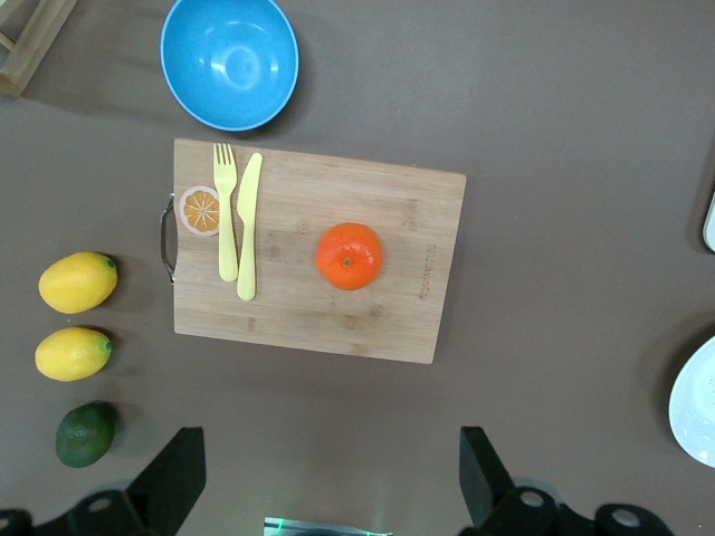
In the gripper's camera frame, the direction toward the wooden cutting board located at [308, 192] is up.
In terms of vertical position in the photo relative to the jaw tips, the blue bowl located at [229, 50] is further up.
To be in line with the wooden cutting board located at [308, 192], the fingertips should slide 50 millimeters to the left.
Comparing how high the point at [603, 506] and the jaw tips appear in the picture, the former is lower.
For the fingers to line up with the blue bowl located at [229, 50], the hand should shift 130 millimeters to the left.
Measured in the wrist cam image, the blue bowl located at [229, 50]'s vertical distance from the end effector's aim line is 272 millimeters up.
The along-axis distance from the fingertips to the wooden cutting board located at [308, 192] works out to 344 millimeters.
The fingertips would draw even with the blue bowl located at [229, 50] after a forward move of 318 millimeters.
